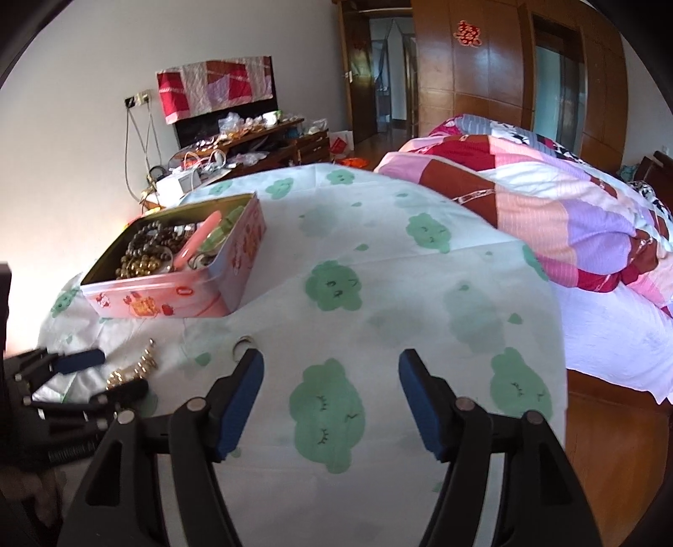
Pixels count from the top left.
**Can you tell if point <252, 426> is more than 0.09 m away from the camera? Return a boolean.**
True

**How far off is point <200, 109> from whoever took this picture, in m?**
About 1.113 m

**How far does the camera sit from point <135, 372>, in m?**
About 0.159 m

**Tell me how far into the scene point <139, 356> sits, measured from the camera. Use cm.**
About 17.1 cm

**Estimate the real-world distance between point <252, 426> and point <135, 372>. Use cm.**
About 11.7 cm

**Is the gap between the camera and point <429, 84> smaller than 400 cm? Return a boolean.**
True

